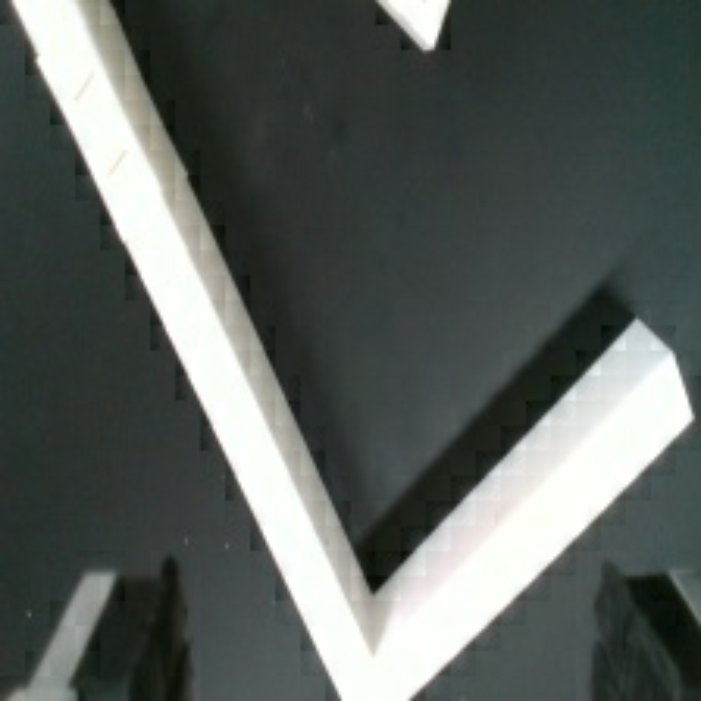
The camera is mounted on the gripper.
depth from camera for pixel 4,142
Use inches. -> 7.5
